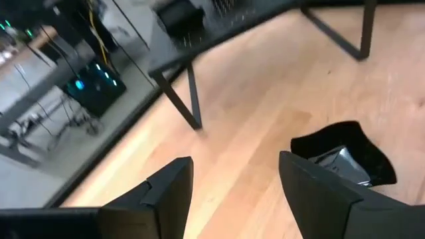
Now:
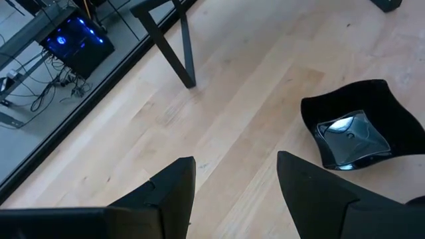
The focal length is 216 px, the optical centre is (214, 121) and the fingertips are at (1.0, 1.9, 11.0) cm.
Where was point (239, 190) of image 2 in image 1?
[243, 221]
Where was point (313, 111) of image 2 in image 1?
[301, 148]
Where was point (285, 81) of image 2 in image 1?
[279, 122]
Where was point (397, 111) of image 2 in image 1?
[369, 147]
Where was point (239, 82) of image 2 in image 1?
[239, 123]
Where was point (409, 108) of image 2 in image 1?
[382, 144]
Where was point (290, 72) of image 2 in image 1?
[282, 114]
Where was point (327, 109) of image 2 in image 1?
[313, 146]
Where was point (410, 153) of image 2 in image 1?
[385, 183]
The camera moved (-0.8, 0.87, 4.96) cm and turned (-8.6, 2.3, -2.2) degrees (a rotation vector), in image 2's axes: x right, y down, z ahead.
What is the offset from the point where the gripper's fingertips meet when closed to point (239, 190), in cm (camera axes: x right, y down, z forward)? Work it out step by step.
Same point in image 1: (243, 221)
Lens distortion: small
Corrected for the turn = (243, 221) rotated by (8.6, -2.3, 2.2) degrees = (230, 184)
Parallax in x = 230 − 239 = -9 px, too small to triangulate
Estimated depth ≈ 25.2 cm
Right of the camera = (x − centre x) × depth / focal length = (239 − 214) × 25.2 / 216 = 2.9 cm
Down from the camera = (y − centre y) × depth / focal length = (190 − 121) × 25.2 / 216 = 8.0 cm
From the fingertips = (right, down, depth) − fingertips = (2.9, 8.0, 25.2) − (1.0, 1.9, 11.0) = (1.9, 6.1, 14.2) cm
Would the fingertips close on that exact spot? no
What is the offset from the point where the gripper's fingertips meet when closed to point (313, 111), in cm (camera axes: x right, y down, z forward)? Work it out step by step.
Same point in image 1: (301, 148)
Lens distortion: small
Corrected for the turn = (301, 148) rotated by (8.6, -2.3, 2.2) degrees = (290, 118)
Parallax in x = 290 − 313 = -23 px
Pixels from centre = 290 − 214 = 76 px
Depth = (focal length × move right − pixels from centre × move ahead) / parallax = (216 × (-0.8) − 76 × 4.96) / (-23) = (-172.8 − 376.96) / (-23) = -549.76 / (-23) = 23.9 cm
Right of the camera = (x − centre x) × depth / focal length = (313 − 214) × 23.9 / 216 = 11.0 cm
Down from the camera = (y − centre y) × depth / focal length = (111 − 121) × 23.9 / 216 = -1.1 cm
From the fingertips = (right, down, depth) − fingertips = (11.0, -1.1, 23.9) − (1.0, 1.9, 11.0) = (10.0, -3.0, 12.9) cm
Would the fingertips close on that exact spot? no
